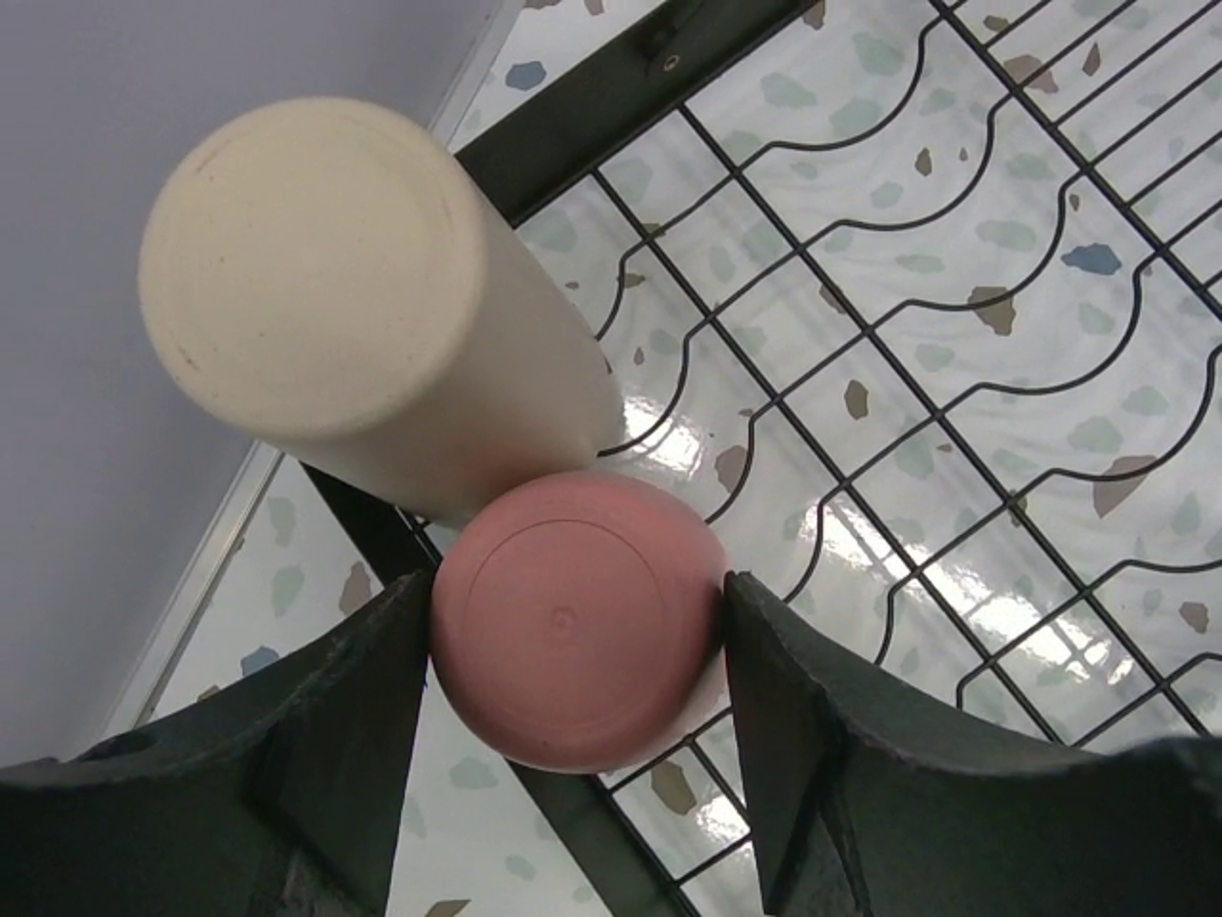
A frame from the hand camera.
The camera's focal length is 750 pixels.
Edge to edge, the red-pink cup near (579, 591) spans 5.4 centimetres.
The red-pink cup near (579, 591) lies at a distance from the dish rack near (884, 253) of about 19.4 centimetres.
